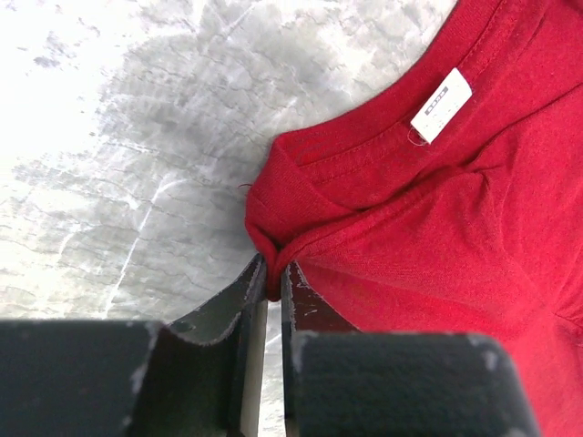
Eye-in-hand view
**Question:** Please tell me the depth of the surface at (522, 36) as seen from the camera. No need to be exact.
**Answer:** 149 mm

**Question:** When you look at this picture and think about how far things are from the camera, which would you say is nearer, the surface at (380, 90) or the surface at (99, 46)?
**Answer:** the surface at (99, 46)

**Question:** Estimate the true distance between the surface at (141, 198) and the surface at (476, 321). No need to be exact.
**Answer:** 208 mm

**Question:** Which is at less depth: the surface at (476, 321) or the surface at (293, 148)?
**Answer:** the surface at (293, 148)

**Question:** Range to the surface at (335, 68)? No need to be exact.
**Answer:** 132 mm

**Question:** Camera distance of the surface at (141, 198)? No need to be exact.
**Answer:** 131 mm

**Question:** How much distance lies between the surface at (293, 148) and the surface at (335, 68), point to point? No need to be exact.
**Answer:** 33 mm

